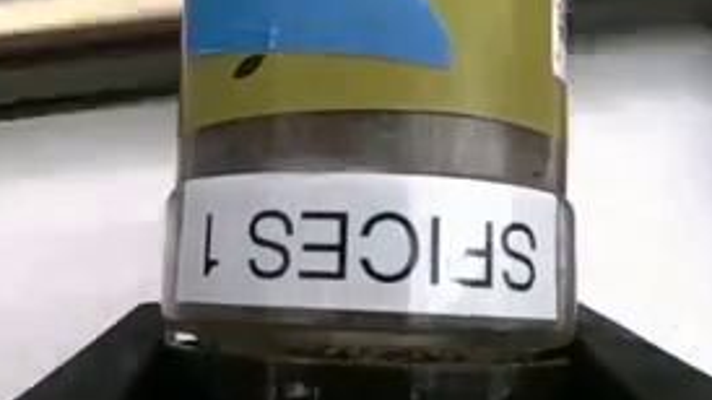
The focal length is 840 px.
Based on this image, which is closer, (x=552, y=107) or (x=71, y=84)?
(x=552, y=107)

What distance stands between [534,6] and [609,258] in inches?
6.45

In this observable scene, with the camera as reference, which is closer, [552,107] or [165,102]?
[552,107]

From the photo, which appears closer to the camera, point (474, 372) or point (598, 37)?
point (474, 372)

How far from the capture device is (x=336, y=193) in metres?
0.08

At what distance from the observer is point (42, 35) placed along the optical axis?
25.5cm

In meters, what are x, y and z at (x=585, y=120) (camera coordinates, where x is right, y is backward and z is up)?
(0.067, -0.256, 0.023)

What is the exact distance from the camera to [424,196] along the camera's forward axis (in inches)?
3.22

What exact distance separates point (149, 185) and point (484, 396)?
0.18 metres

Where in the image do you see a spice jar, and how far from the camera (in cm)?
[372,112], 8.3 cm

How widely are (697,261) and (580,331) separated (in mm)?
162

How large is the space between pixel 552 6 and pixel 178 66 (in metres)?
0.17

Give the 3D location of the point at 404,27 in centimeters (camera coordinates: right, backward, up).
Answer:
(0.5, -8.4, 1.7)

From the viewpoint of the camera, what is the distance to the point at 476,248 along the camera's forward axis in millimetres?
83

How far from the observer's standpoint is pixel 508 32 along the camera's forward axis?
88 millimetres

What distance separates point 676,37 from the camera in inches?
10.31

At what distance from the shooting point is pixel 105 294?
23.6cm

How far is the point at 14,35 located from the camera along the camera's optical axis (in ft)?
0.84
